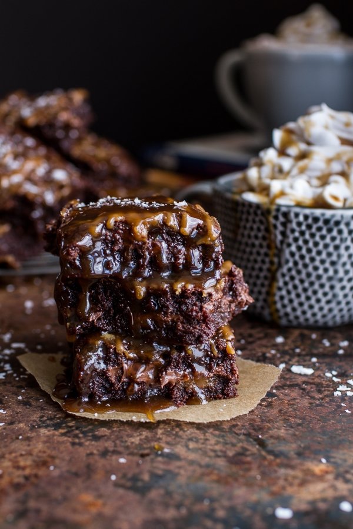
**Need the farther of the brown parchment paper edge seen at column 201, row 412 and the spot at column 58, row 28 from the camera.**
The spot at column 58, row 28.

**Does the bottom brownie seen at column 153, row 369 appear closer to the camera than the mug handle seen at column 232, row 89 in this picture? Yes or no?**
Yes.

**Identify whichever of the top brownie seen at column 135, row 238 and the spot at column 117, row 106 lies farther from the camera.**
The spot at column 117, row 106.

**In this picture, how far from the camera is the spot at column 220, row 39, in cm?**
Approximately 82.8 cm.

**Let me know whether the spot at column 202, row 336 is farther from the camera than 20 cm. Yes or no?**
Yes.

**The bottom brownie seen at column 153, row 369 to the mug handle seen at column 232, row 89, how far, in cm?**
Approximately 36.5 cm.

